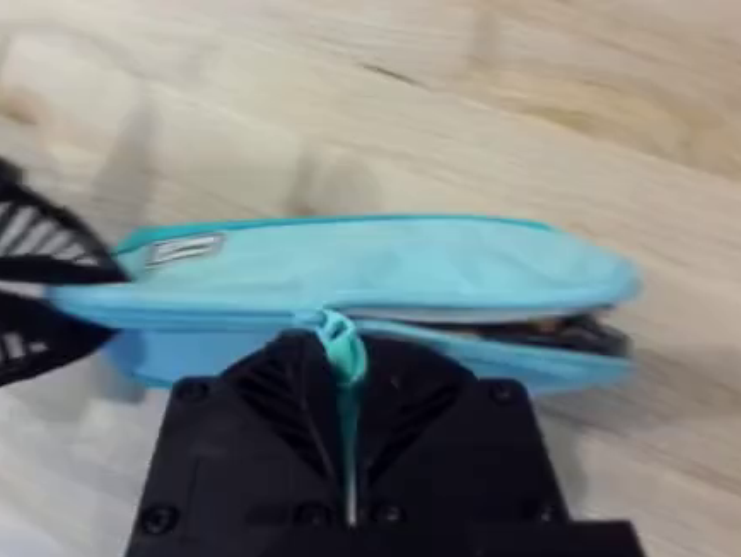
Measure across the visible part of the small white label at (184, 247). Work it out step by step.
Real size ≈ 3.2 cm
Opposite edges: (149, 255), (222, 239)
Apparent size = √((222 - 149)² + (255 - 239)²) = 75 px
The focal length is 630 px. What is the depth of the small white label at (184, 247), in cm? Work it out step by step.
Distance from the camera = focal length · real size / apparent size = 630 · 3.2 / 75 = 26.9 cm
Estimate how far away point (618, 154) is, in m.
0.302
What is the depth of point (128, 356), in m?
0.265
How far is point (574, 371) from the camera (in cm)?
22.4
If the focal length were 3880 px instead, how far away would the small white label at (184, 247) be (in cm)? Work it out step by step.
Distance from the camera = focal length · real size / apparent size = 3880 · 3.2 / 75 = 165.5 cm
